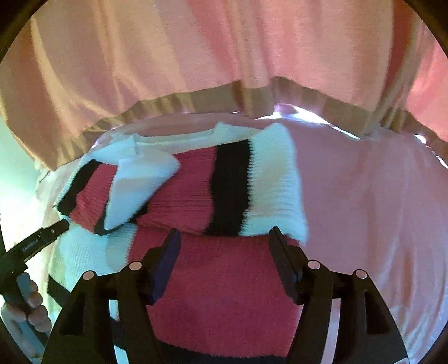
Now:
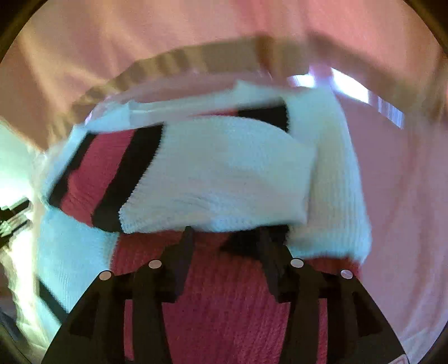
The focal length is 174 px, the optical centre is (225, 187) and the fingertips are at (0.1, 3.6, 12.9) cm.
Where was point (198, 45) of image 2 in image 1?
[189, 91]
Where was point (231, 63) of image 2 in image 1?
[213, 105]
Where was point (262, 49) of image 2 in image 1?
[238, 93]
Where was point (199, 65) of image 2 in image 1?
[188, 106]
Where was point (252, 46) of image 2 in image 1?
[230, 91]
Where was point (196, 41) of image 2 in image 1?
[187, 88]
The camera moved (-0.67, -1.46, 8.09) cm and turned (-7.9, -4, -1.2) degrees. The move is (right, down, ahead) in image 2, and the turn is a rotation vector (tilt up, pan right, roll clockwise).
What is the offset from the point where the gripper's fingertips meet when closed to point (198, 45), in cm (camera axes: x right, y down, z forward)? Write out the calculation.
Match in image 1: (189, 91)
Lens distortion: too large to triangulate
Depth ≈ 19.6 cm
Right of the camera ≈ -4.0 cm
Down from the camera ≈ -21.6 cm
From the fingertips = (right, down, depth) - fingertips = (-4.0, -21.6, 19.6) - (0.1, 3.6, 12.9) = (-4.1, -25.2, 6.7) cm
Between the fingers? no
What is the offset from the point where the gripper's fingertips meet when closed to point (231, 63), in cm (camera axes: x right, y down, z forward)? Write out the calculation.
Match in image 1: (213, 105)
Lens distortion: too large to triangulate
Depth ≈ 22.9 cm
Right of the camera ≈ 0.9 cm
Down from the camera ≈ -20.1 cm
From the fingertips = (right, down, depth) - fingertips = (0.9, -20.1, 22.9) - (0.1, 3.6, 12.9) = (0.8, -23.7, 10.0) cm
Between the fingers? no
